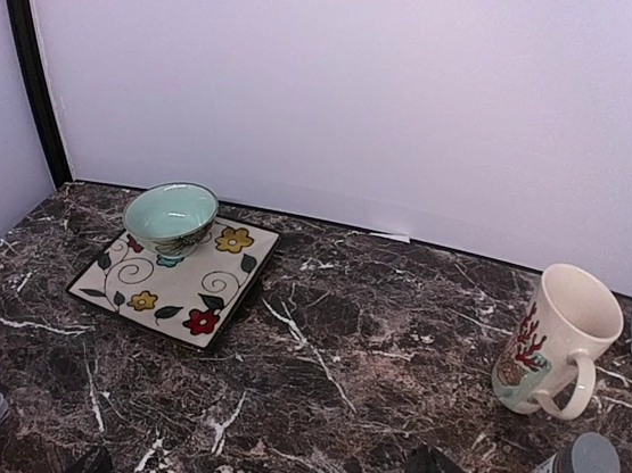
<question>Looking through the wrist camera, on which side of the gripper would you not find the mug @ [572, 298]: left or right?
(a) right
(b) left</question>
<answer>b</answer>
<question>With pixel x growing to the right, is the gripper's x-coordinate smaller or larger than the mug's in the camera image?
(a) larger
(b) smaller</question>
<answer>b</answer>
